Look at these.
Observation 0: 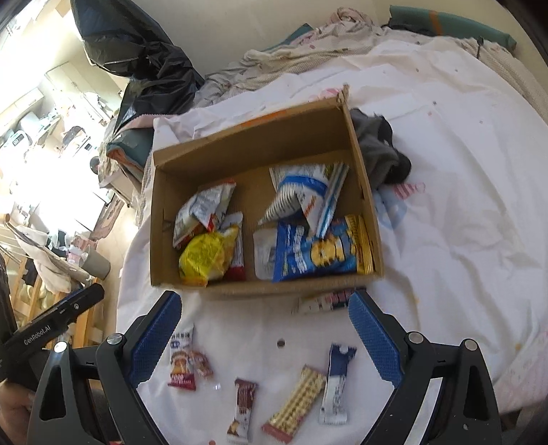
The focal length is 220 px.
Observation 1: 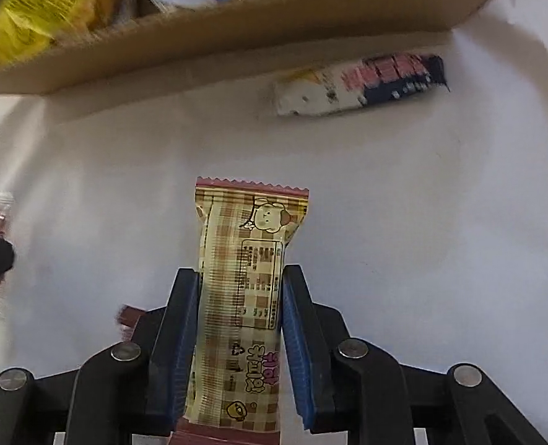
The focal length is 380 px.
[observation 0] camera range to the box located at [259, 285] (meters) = 0.229
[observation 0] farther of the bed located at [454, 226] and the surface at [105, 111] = surface at [105, 111]
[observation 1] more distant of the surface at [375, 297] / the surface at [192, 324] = surface at [375, 297]
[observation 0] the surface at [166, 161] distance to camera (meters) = 0.290
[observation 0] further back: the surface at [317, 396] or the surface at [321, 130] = surface at [321, 130]
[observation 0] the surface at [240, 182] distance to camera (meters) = 0.351
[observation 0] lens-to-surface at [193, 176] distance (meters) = 0.345
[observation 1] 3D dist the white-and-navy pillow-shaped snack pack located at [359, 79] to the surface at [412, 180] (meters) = 0.050
